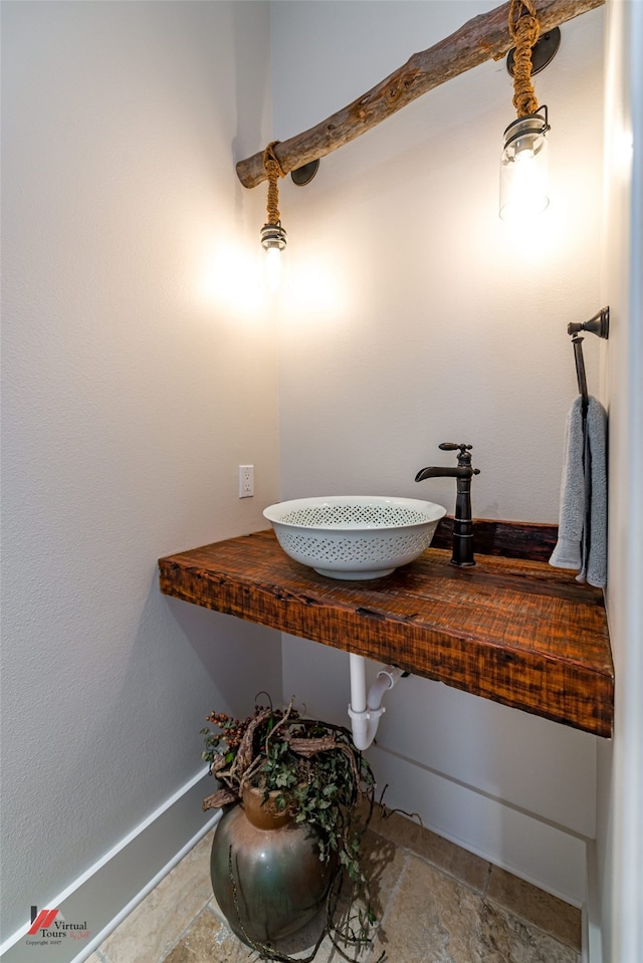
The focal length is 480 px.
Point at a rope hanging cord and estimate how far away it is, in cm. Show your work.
Location: (272, 182)
Endpoints: (271, 141), (274, 223)
Size in the image = sqrt((274 - 271)^2 + (223 - 141)^2) = 82 px
Physical size ≈ 24.5 cm
Depth = focal length * physical size / size in the image = 480 * 24.5 / 82 = 143.4 cm
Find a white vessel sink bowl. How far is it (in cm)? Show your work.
Location: (354, 533)
Endpoints: (275, 533), (434, 531)
Size in the image = sqrt((434 - 275)^2 + (533 - 531)^2) = 159 px
Physical size ≈ 35.7 cm
Depth = focal length * physical size / size in the image = 480 * 35.7 / 159 = 107.8 cm
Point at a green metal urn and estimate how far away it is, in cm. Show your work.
Location: (266, 871)
Endpoints: (248, 788), (280, 939)
Size in the image = sqrt((280 - 248)^2 + (939 - 788)^2) = 154 px
Physical size ≈ 36.0 cm
Depth = focal length * physical size / size in the image = 480 * 36.0 / 154 = 112.2 cm
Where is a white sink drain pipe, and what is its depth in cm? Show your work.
Location: (368, 703)
Endpoints: (361, 749), (363, 656)
Size in the image = sqrt((363 - 361)^2 + (749 - 656)^2) = 93 px
Physical size ≈ 23.1 cm
Depth = focal length * physical size / size in the image = 480 * 23.1 / 93 = 119.2 cm
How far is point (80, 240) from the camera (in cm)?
111.4
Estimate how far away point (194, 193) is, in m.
1.377
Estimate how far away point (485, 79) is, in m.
1.257
